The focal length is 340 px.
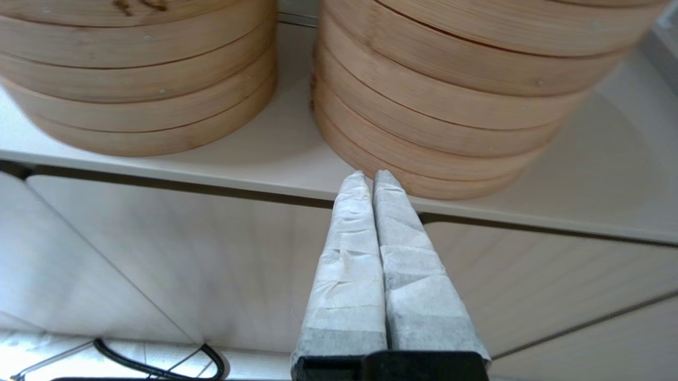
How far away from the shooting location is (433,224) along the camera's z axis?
0.349 m

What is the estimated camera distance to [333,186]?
0.318 metres

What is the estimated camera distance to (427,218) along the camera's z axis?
348mm

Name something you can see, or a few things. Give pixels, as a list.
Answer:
- black cable (134, 363)
